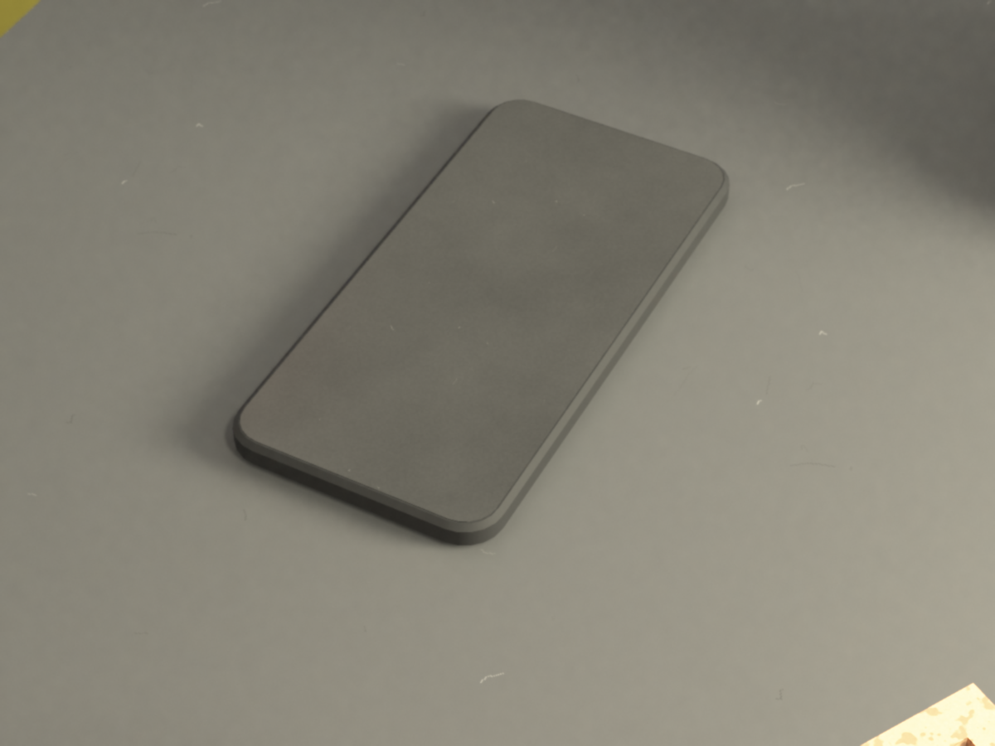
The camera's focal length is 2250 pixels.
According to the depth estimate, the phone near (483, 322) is six hundred millimetres from the camera.
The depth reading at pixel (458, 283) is six hundred eleven millimetres.
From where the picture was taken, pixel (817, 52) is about six hundred ninety-seven millimetres away.
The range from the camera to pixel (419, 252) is six hundred nineteen millimetres.
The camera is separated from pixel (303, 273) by six hundred twenty-five millimetres.
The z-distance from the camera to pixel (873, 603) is five hundred forty-four millimetres.
